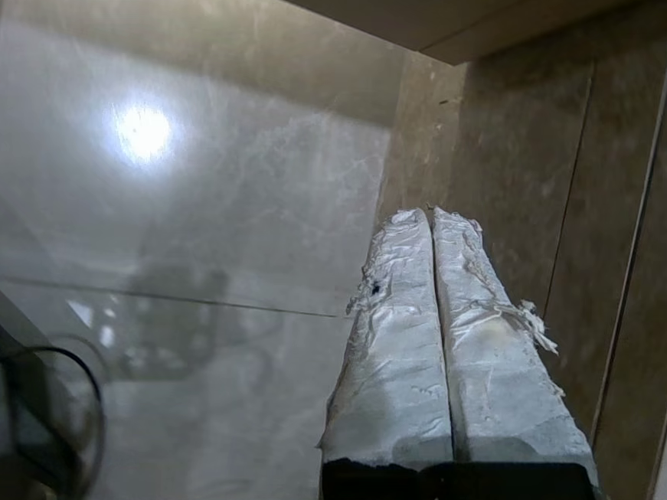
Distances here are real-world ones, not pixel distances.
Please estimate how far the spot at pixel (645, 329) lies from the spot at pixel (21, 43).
78.8 cm
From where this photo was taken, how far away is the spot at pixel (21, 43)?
67.4 cm
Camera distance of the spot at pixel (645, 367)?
35.6 cm
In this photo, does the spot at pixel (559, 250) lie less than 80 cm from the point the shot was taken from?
yes
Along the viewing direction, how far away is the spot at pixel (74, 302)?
72.1 cm
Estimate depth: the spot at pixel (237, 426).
81.0 cm
